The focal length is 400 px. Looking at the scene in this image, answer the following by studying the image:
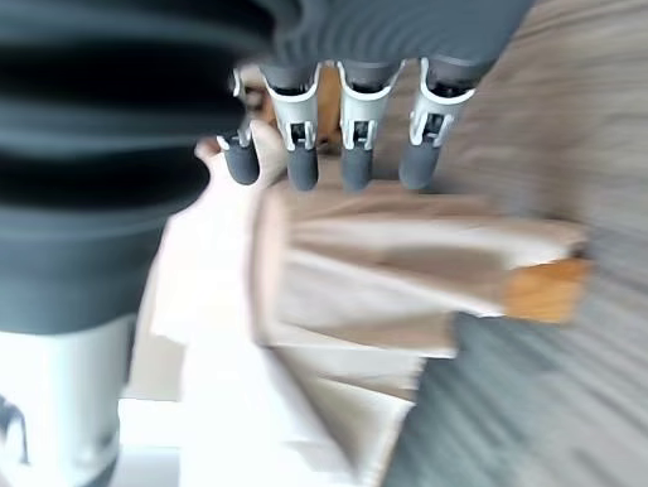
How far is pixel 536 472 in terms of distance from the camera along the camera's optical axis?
68.5 cm

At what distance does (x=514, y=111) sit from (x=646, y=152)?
0.272 meters

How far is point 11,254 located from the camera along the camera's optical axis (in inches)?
2.44

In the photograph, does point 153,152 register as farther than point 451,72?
No

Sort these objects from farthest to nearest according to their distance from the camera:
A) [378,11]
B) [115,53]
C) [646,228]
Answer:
[646,228], [378,11], [115,53]

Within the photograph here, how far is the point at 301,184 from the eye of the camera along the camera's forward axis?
181 mm

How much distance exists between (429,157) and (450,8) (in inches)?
3.02

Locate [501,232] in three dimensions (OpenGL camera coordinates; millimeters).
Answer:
(243, 15, -566)

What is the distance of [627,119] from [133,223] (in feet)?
2.437

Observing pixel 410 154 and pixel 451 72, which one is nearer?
pixel 451 72

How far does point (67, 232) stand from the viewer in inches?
2.40

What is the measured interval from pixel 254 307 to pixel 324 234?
0.167 meters

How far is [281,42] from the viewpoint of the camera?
74 mm

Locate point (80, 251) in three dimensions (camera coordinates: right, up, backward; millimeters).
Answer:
(-41, -1, -65)

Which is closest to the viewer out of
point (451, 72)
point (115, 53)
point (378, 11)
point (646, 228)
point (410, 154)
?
point (115, 53)

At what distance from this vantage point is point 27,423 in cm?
10.5

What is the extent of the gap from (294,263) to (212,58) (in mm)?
551

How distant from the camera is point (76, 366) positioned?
99 millimetres

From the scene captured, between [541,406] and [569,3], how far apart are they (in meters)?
0.692

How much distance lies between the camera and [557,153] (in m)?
0.713

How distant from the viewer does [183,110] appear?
6.1 cm

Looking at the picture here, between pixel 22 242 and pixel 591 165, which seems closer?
pixel 22 242

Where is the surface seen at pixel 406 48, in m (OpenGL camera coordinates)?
(0.017, 0.040, -0.084)
